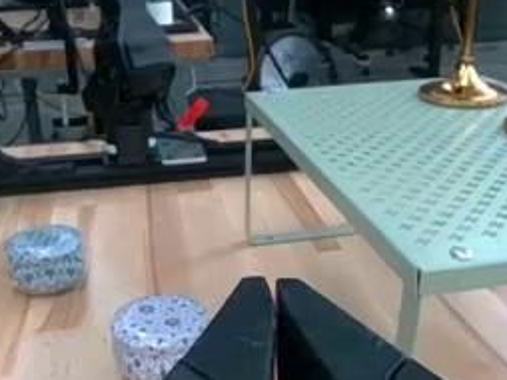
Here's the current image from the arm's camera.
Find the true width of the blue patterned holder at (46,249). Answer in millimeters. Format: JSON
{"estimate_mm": 57}
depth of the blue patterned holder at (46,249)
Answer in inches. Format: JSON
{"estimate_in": 20.1}
